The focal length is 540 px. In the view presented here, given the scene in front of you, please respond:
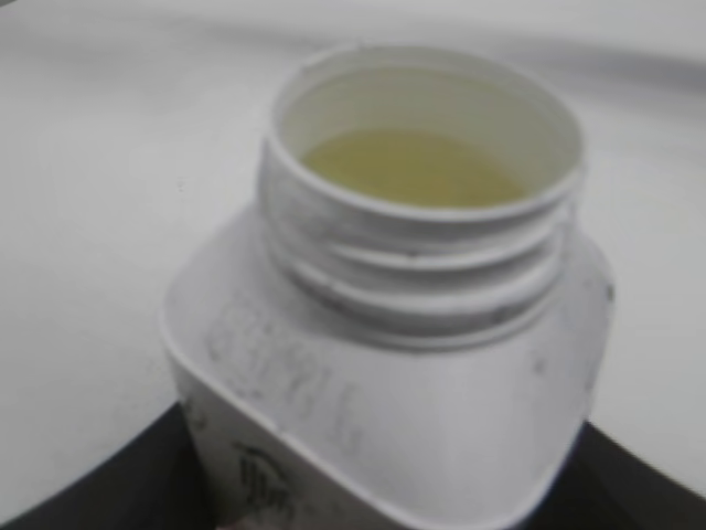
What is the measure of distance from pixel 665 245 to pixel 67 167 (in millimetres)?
257

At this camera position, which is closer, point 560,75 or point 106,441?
point 106,441

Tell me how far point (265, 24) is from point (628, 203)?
23.4 cm

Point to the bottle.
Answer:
[397,366]

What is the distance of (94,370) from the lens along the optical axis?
0.526 feet

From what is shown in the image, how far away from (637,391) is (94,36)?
1.012ft

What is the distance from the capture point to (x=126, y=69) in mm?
279

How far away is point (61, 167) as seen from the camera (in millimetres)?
220

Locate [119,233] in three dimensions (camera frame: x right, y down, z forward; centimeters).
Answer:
(-8.7, -0.6, 20.0)

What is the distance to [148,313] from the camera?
0.581 feet

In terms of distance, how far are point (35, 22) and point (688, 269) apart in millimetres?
349

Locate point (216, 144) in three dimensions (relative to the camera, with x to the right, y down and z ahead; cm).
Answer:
(-6.3, -4.8, 24.6)

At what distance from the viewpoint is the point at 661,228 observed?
25.1 centimetres

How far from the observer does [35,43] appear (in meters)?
0.283

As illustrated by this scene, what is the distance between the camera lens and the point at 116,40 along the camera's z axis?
29.7 cm

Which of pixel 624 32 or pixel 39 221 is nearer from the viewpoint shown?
pixel 39 221

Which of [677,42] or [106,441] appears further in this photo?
[677,42]

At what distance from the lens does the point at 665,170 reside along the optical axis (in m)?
0.287
